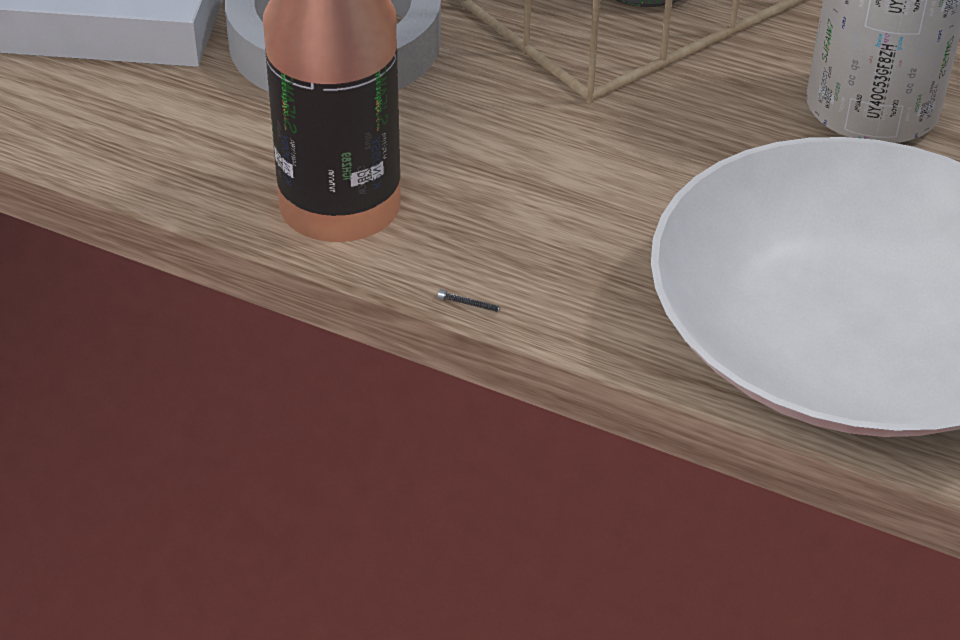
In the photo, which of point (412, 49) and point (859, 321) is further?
point (412, 49)

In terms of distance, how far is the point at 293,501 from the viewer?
1539 millimetres

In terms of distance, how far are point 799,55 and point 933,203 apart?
0.145 m

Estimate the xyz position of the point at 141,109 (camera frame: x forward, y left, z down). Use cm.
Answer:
(82.2, 15.9, -9.9)

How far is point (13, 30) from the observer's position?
2.762 feet

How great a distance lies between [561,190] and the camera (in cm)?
78.3

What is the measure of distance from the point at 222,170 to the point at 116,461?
83.0 cm

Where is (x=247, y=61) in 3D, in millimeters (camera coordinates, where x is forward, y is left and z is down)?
(831, 110, -123)

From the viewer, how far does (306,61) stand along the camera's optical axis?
69.2 centimetres

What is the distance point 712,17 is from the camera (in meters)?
0.882

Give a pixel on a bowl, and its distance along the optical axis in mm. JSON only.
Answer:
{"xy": [823, 281], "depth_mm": 736}

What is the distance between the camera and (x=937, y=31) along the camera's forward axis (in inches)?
29.99

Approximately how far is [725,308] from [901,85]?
5.70 inches

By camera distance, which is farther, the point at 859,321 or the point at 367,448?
the point at 367,448

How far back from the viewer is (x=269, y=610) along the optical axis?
1.454 m

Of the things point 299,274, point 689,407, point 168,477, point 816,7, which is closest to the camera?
point 689,407

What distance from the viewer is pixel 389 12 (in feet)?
2.304

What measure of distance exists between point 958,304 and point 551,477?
861 millimetres
